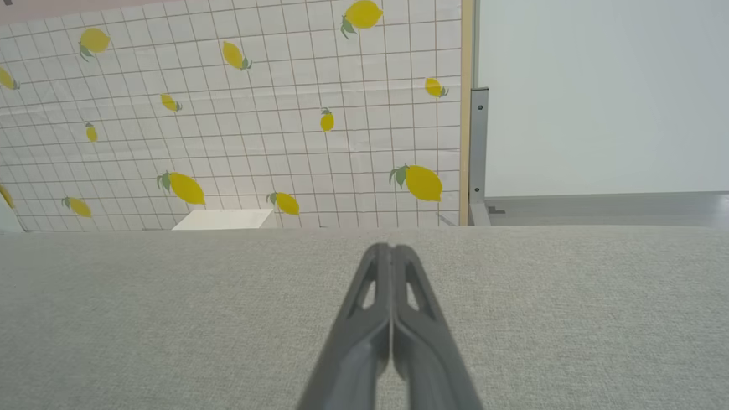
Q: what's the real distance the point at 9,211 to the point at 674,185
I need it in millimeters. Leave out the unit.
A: 1829
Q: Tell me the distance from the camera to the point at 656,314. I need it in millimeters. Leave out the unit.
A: 291
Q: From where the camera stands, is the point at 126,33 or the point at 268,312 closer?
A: point at 268,312
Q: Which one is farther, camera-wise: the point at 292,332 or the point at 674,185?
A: point at 674,185
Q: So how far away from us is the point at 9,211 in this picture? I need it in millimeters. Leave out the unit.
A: 1193
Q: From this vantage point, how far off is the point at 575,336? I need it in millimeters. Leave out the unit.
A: 278
